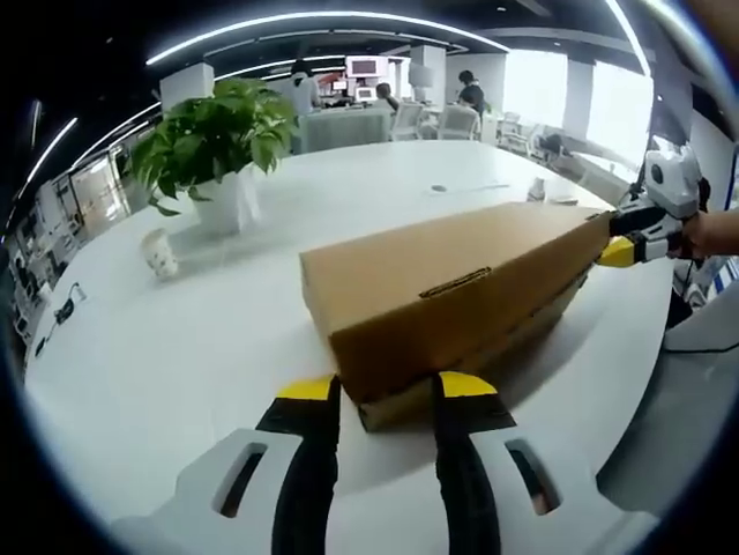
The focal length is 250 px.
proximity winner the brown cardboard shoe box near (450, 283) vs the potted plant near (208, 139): the brown cardboard shoe box
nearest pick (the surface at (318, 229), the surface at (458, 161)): the surface at (318, 229)
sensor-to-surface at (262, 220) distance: 18.6 inches
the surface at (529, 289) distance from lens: 5.0 inches
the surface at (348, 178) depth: 24.9 inches
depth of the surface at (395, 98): 92.0 inches
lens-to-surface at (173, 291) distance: 12.0 inches
